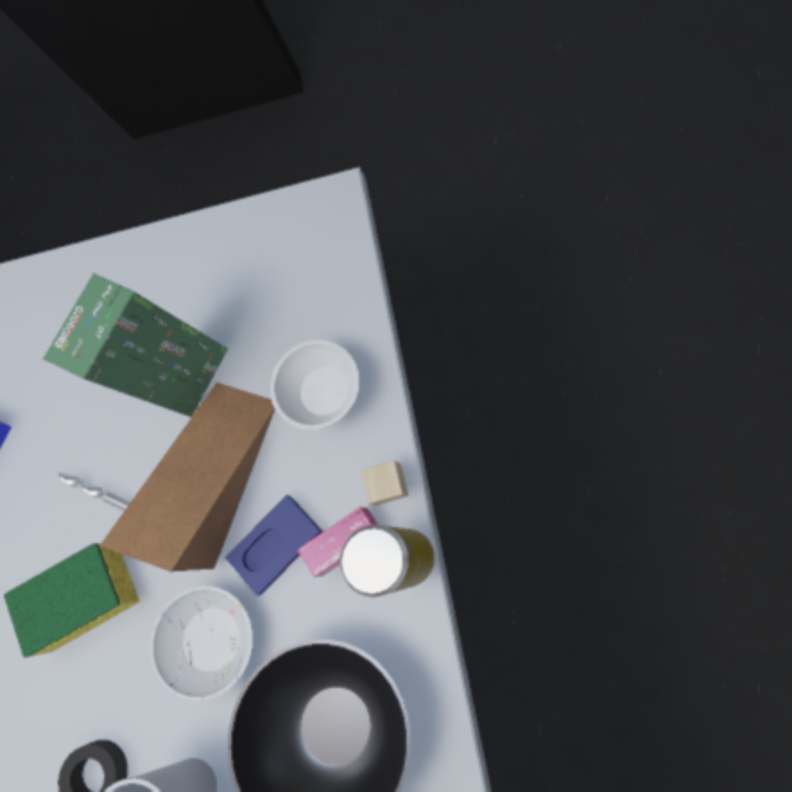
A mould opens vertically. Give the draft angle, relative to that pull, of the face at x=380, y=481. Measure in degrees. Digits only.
90
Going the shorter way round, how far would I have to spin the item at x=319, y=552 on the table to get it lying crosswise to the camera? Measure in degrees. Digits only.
33
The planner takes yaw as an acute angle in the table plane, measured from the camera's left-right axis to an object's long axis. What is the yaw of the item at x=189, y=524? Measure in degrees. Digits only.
71
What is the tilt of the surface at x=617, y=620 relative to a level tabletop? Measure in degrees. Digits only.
0
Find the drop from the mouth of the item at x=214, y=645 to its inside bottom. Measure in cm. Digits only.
2.1
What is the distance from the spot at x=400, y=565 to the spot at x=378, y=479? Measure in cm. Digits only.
13.3
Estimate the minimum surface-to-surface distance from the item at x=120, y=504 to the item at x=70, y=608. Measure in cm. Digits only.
3.0
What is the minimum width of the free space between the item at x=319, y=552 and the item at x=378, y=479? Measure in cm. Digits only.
0.8
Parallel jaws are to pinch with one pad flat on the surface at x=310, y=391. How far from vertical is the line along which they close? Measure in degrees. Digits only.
2
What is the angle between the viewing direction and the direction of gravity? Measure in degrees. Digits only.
17
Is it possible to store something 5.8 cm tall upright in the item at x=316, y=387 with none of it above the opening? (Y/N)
N.
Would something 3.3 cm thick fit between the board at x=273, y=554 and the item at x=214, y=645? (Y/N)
N.
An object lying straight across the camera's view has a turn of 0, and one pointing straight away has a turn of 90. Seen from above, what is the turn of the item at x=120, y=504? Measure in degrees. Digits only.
24
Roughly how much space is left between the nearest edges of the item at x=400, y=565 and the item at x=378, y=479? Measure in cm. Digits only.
2.8
